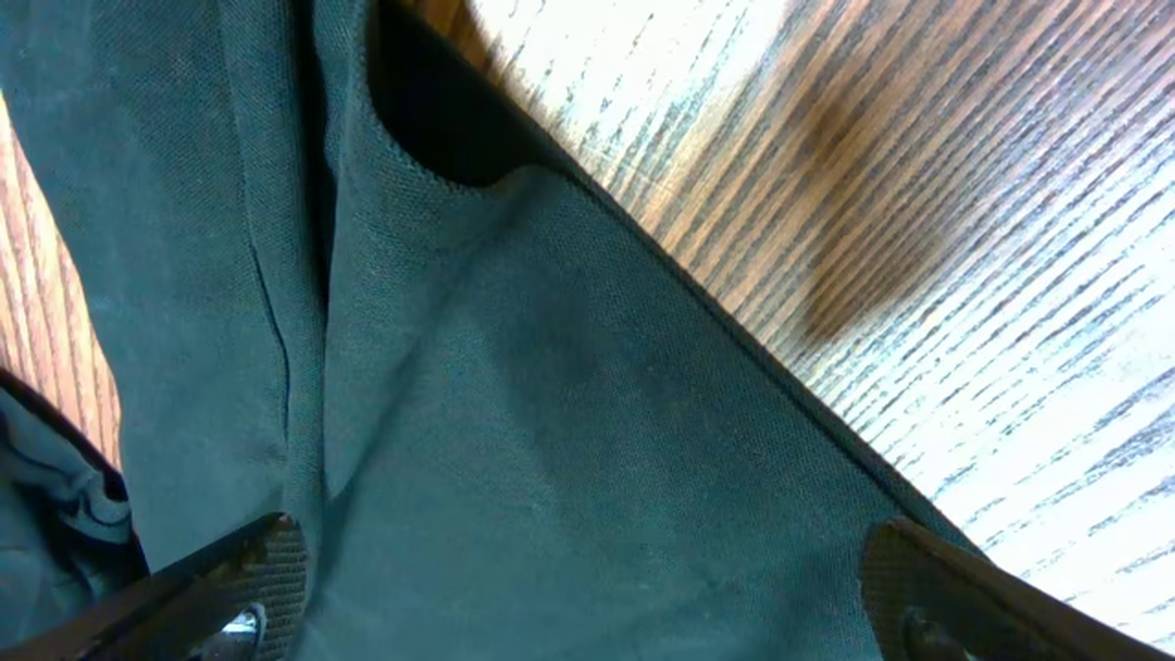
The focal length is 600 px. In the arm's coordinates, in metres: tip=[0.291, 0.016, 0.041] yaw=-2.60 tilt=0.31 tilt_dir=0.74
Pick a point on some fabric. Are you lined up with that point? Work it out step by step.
Fabric: at (426, 364)
Going straight down, the gripper lands at: (647, 382)
Offset right in the image: about -0.056 m
Offset up in the image: about -0.005 m (measured parallel to the ground, though from here the point appears above the landing spot)
Image right, in the arm's axes = (cos(yaw), sin(yaw)) = (cos(-2.60), sin(-2.60)) = (-0.857, -0.516)
Image up, in the arm's axes = (-sin(yaw), cos(yaw)) = (0.516, -0.857)
Move = offset right * image right + offset up * image up = -0.056 * (-0.857, -0.516) + (-0.005) * (0.516, -0.857) = (0.045, 0.033) m
Goal = tip + move = (0.291, 0.016) + (0.045, 0.033) = (0.336, 0.049) m
Length of the move = sqrt(0.045^2 + 0.033^2) = 0.056 m
Lined up (within 0.02 m)? 0.056 >= 0.02, so no
